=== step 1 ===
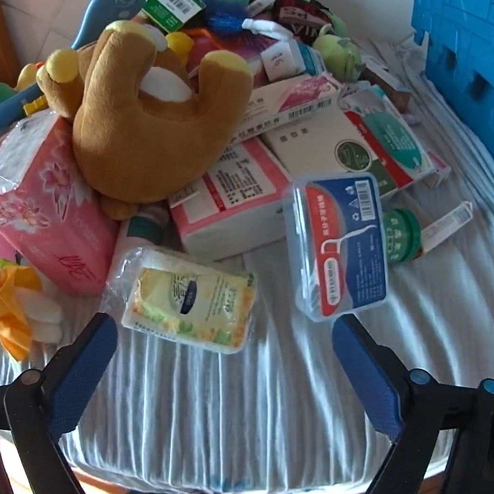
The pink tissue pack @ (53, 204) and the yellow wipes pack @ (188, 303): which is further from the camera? the yellow wipes pack
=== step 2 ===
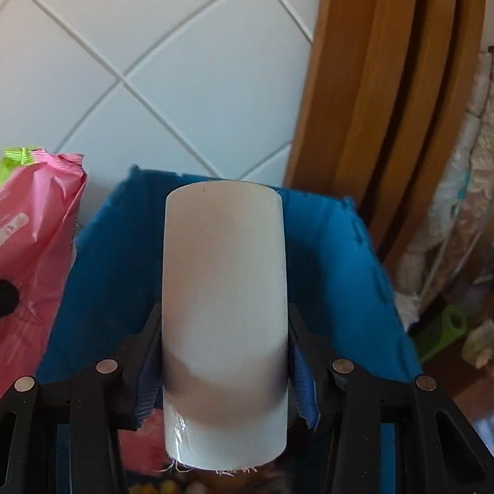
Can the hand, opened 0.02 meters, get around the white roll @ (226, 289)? no
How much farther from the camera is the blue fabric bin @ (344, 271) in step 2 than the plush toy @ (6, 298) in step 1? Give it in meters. 0.315 meters
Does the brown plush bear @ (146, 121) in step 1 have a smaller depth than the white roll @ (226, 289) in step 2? no
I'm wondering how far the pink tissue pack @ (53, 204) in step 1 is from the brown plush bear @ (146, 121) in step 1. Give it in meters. 0.067 meters
